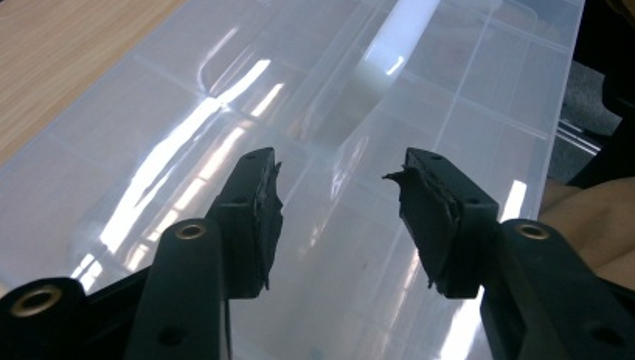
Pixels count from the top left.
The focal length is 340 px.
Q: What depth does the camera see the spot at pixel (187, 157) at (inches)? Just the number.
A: 12.5
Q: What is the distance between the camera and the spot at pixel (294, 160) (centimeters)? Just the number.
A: 32.9
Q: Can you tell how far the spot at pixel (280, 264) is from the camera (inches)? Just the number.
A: 11.3
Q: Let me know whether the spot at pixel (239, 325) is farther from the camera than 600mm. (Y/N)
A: N
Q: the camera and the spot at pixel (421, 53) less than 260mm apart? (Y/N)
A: N
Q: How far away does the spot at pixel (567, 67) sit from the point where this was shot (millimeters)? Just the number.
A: 439
